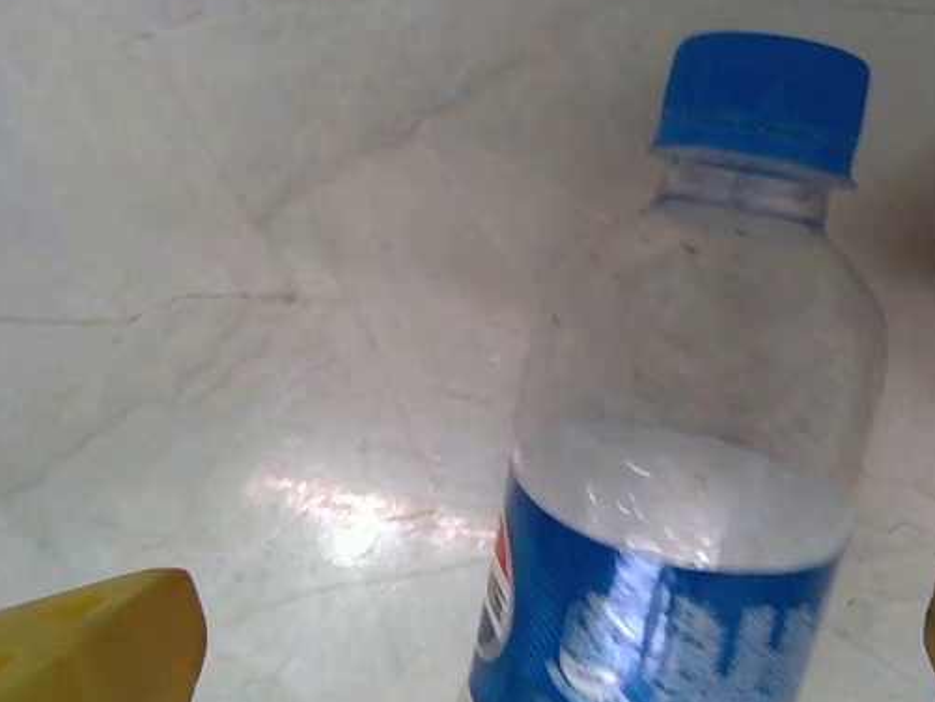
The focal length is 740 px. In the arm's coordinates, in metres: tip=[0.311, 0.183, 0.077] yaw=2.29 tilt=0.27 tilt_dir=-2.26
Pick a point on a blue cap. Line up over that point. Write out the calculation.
Blue cap: at (749, 94)
Going straight down, the gripper lands at: (565, 570)
Offset right in the image ≈ 0.026 m
Offset up in the image ≈ 0.065 m
Image right, in the arm's axes = (cos(yaw), sin(yaw)) = (cos(2.29), sin(2.29)) = (-0.659, 0.752)
Image up, in the arm's axes = (-sin(yaw), cos(yaw)) = (-0.752, -0.659)
Move = offset right × image right + offset up × image up = 0.026 × (-0.659, 0.752) + 0.065 × (-0.752, -0.659) = (-0.066, -0.023) m
Target = tip + move = (0.311, 0.183) + (-0.066, -0.023) = (0.245, 0.160) m
Distance to move = √((-0.066)² + (-0.023)²) = 0.070 m
Already lined up (within 0.02 m)? 0.070 ≥ 0.02, so no
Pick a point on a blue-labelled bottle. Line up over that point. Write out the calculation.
Blue-labelled bottle: at (702, 370)
Going straight down, the gripper lands at: (565, 570)
Offset right in the image ≈ 0.019 m
Offset up in the image ≈ 0.027 m
Image right, in the arm's axes = (cos(yaw), sin(yaw)) = (cos(2.29), sin(2.29)) = (-0.659, 0.752)
Image up, in the arm's axes = (-sin(yaw), cos(yaw)) = (-0.752, -0.659)
Move = offset right × image right + offset up × image up = 0.019 × (-0.659, 0.752) + 0.027 × (-0.752, -0.659) = (-0.033, -0.004) m
Target = tip + move = (0.311, 0.183) + (-0.033, -0.004) = (0.278, 0.179) m
Distance to move = √((-0.033)² + (-0.004)²) = 0.033 m
Already lined up (within 0.02 m)? 0.033 ≥ 0.02, so no
